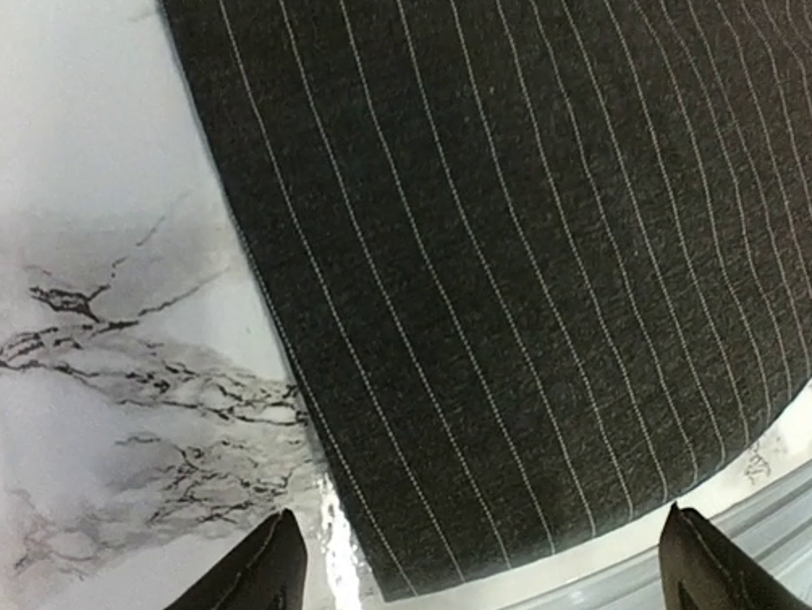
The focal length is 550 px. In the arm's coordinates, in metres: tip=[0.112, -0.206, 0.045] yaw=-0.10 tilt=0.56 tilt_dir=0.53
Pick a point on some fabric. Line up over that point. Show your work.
Fabric: at (581, 141)
Spot straight below the gripper: (417, 470)
Error right in the image ~ 0.047 m
Error up in the image ~ 0.078 m
Image right, in the arm's axes = (cos(yaw), sin(yaw)) = (cos(-0.10), sin(-0.10)) = (0.995, -0.100)
Image up, in the arm's axes = (-sin(yaw), cos(yaw)) = (0.100, 0.995)
Move = error right * image right + error up * image up = 0.047 * (0.995, -0.100) + 0.078 * (0.100, 0.995) = (0.055, 0.073) m
New position = tip + move = (0.112, -0.206) + (0.055, 0.073) = (0.167, -0.133) m
Length of the move = sqrt(0.055**2 + 0.073**2) = 0.091 m
Lined up already (within 0.02 m)? 0.091 >= 0.02, so no
